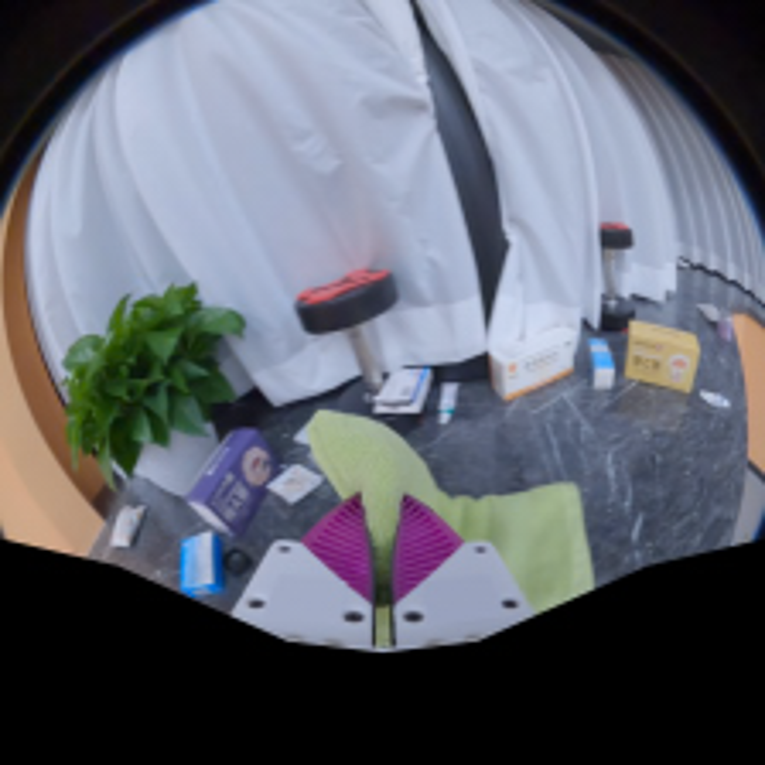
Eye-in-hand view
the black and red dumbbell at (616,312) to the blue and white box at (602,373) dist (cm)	28.6
